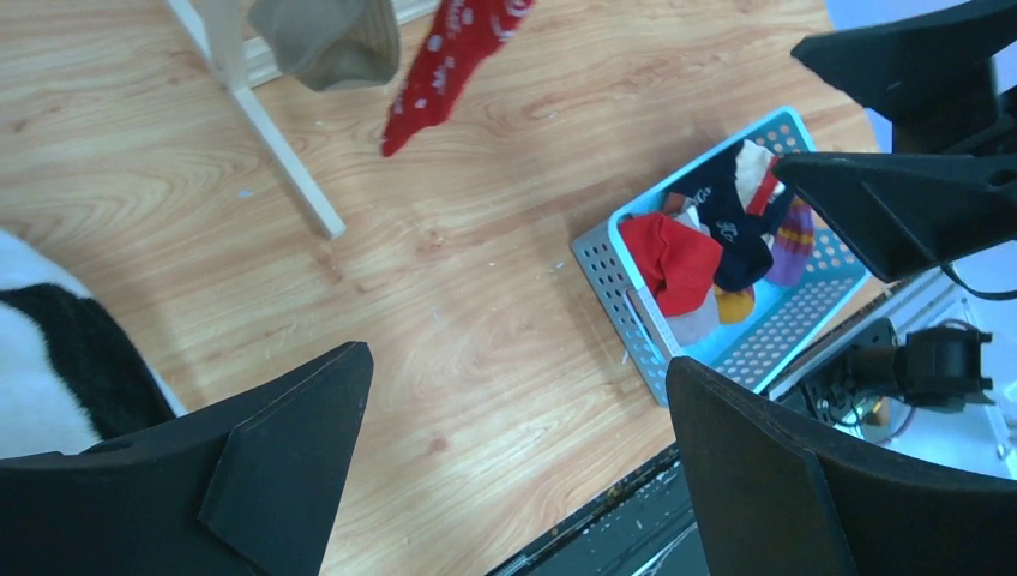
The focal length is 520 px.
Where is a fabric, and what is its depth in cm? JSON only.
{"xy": [330, 36], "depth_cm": 28.8}
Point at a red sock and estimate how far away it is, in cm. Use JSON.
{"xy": [464, 39], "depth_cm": 22.2}
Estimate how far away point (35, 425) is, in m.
0.171
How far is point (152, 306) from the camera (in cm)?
35.4
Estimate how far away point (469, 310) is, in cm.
45.3
